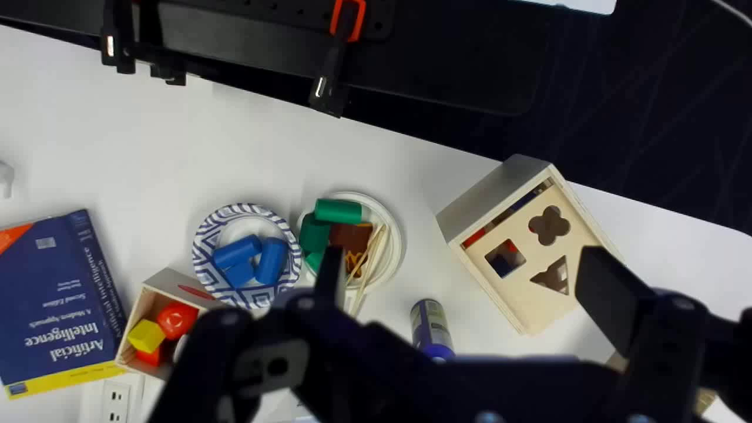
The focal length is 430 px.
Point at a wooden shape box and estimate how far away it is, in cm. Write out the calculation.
Location: (529, 259)
Endpoints: (481, 180), (576, 302)
Span in the image = √((576 − 481)² + (302 − 180)²) = 155 px
True span ≈ 19.1 cm
Depth = focal length × true span ÷ span in the image = 430 × 19.1 ÷ 155 = 53.0 cm
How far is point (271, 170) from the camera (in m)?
0.61
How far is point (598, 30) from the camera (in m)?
1.33
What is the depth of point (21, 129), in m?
0.60
